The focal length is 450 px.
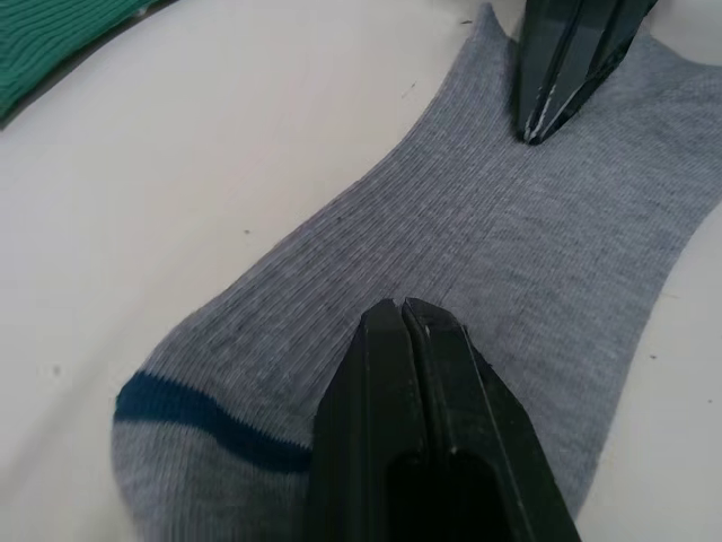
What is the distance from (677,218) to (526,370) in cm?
6.0

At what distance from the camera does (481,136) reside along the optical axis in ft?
0.409

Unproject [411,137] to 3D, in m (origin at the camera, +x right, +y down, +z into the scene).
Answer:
(0.014, -0.037, 0.124)

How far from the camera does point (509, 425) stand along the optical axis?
61 millimetres

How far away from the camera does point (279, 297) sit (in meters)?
0.094

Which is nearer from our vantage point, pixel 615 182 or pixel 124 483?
pixel 124 483

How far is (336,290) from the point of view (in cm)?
9.7

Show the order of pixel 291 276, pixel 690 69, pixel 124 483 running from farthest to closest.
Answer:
pixel 690 69 → pixel 291 276 → pixel 124 483

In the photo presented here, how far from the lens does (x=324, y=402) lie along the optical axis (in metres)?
0.068

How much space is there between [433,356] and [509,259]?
45mm

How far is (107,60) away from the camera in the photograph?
171 millimetres

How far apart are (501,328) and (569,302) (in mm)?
17

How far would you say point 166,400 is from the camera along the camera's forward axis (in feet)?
0.253

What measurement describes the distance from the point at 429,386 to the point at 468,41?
12.0 cm

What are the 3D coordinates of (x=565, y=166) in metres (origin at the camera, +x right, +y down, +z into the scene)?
(0.055, -0.028, 0.119)

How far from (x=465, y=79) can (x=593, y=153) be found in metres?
0.043

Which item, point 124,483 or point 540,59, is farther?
point 540,59

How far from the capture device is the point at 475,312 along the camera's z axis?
97 millimetres

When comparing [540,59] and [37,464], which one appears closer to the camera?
[37,464]

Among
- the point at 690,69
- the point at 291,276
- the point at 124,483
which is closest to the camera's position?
the point at 124,483

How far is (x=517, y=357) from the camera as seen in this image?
0.091m

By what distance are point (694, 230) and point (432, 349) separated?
83 millimetres

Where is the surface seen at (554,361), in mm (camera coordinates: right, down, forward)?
(40, 19, 91)
